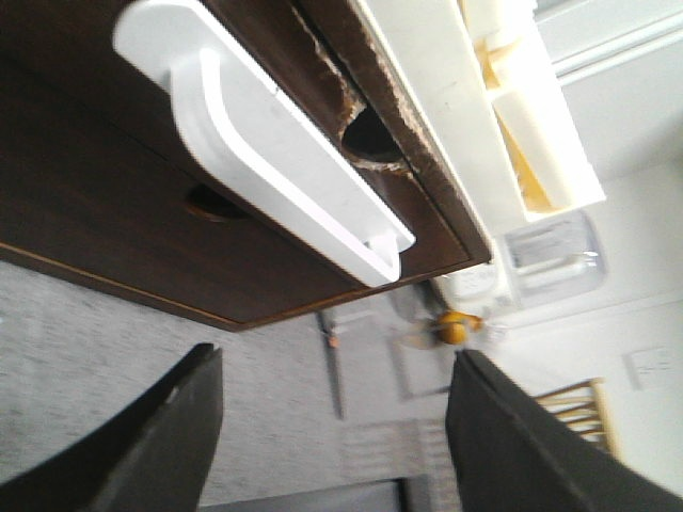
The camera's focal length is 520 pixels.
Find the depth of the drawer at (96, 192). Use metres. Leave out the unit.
0.221
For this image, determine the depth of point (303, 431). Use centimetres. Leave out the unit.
47.4
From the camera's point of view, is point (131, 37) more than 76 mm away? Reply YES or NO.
YES
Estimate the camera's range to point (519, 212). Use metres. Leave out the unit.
0.318
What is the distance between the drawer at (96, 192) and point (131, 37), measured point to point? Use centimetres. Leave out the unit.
9.0
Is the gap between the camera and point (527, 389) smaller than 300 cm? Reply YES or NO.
YES
